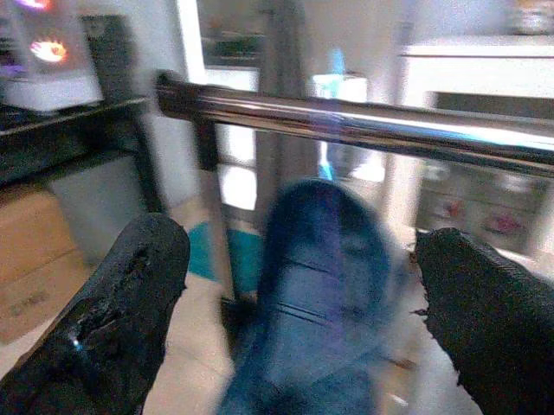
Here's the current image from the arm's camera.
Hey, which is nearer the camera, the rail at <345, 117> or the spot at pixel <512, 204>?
rail at <345, 117>
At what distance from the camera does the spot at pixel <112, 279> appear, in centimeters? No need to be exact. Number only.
7
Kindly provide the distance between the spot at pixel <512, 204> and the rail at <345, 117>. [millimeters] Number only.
765
